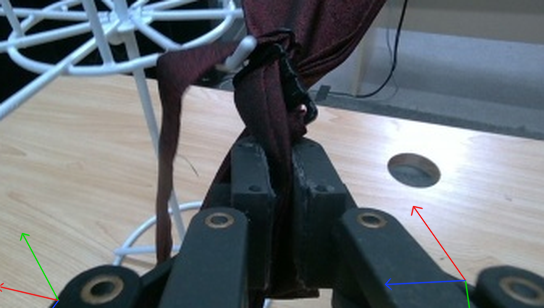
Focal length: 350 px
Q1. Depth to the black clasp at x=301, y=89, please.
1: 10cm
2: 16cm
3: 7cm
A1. 1: 10cm

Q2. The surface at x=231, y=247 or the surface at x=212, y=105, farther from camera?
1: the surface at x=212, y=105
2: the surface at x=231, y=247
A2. 1: the surface at x=212, y=105

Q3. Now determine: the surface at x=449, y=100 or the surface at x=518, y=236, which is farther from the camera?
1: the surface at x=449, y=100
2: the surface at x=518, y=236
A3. 1: the surface at x=449, y=100

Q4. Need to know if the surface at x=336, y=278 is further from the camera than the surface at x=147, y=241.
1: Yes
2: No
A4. 2: No

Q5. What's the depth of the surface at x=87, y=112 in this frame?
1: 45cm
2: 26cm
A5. 1: 45cm

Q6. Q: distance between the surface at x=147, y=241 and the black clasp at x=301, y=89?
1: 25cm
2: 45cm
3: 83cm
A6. 1: 25cm

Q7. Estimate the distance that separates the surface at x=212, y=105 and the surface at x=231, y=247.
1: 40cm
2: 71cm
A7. 1: 40cm

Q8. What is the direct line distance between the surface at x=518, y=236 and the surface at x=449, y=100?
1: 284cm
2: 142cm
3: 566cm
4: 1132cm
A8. 2: 142cm

